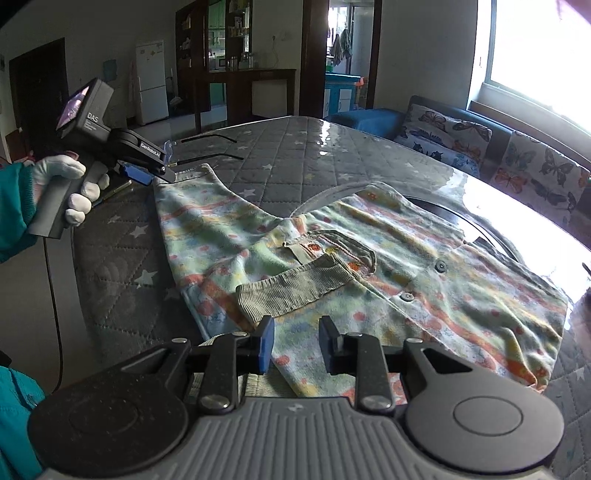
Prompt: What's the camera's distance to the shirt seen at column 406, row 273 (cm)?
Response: The shirt seen at column 406, row 273 sits about 25.9 centimeters away.

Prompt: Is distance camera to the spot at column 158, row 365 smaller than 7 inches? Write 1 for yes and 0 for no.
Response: 1

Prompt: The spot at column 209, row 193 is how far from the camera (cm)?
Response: The camera is 36.7 centimeters from the spot at column 209, row 193.

